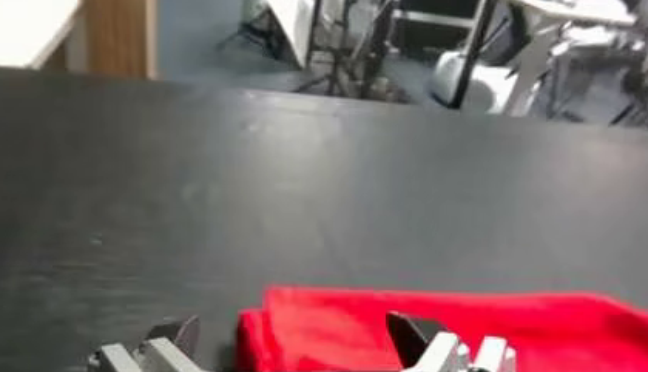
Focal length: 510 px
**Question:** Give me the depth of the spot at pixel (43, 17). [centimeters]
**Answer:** It's 72.0 cm away.

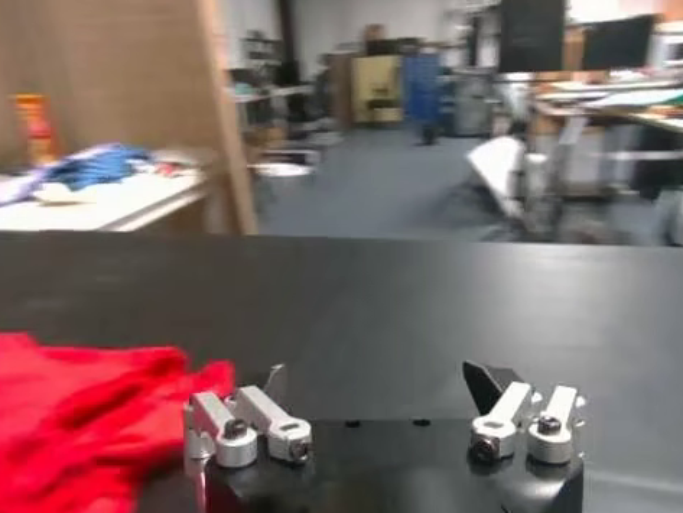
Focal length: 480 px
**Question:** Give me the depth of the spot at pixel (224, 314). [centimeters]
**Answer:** It's 46.9 cm away.

